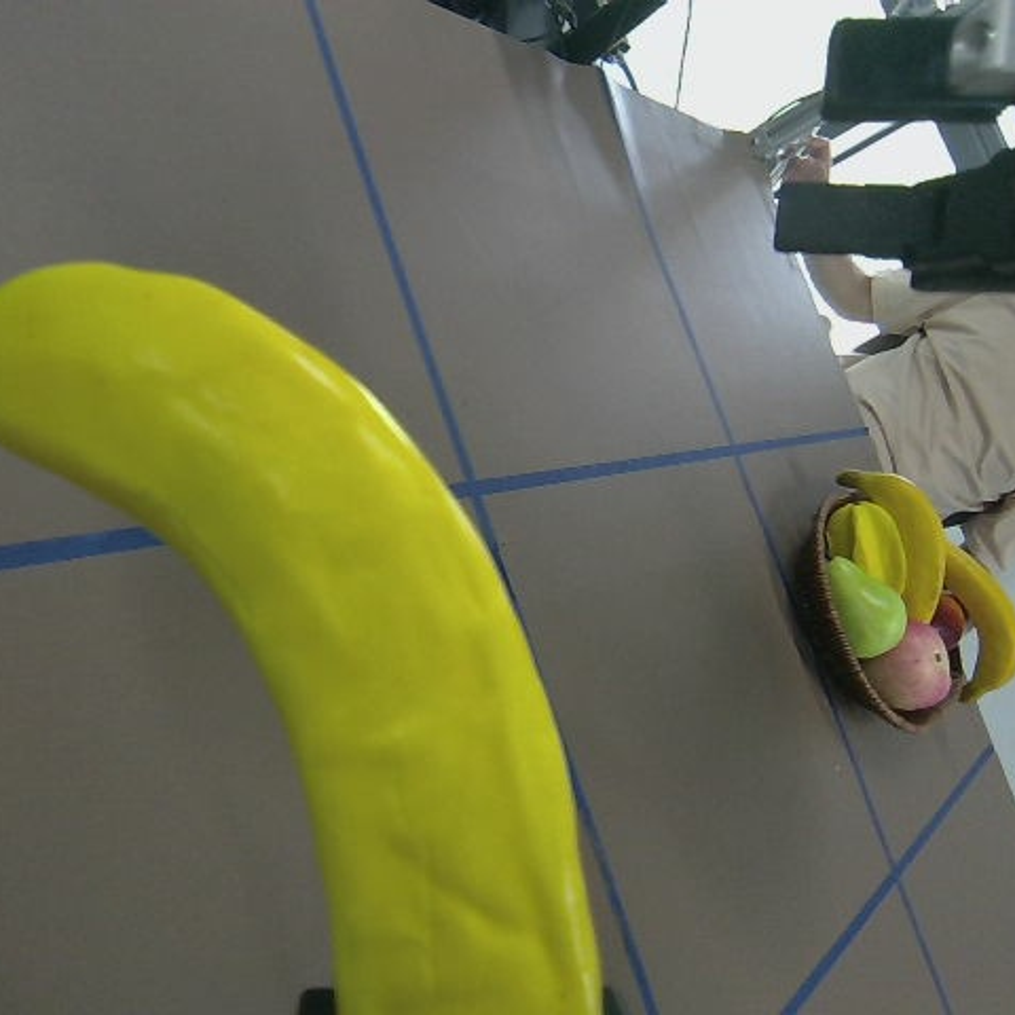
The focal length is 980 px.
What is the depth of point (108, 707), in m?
0.402
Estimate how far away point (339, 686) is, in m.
0.128
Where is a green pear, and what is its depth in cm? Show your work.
Pixel: (872, 614)
Edge pixels: (855, 563), (885, 651)
Apparent size = √((885 - 855)² + (651 - 563)²) = 93 px
Physical size ≈ 8.0 cm
Distance = focal length × physical size / apparent size = 980 × 8.0 / 93 = 84.3 cm
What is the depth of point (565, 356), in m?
0.754
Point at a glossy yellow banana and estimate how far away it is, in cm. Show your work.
Pixel: (891, 491)
Edge pixels: (874, 472), (939, 596)
Apparent size = √((939 - 874)² + (596 - 472)²) = 140 px
Physical size ≈ 12.9 cm
Distance = focal length × physical size / apparent size = 980 × 12.9 / 140 = 90.3 cm
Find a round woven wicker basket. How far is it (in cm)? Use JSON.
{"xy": [840, 665], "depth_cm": 87.5}
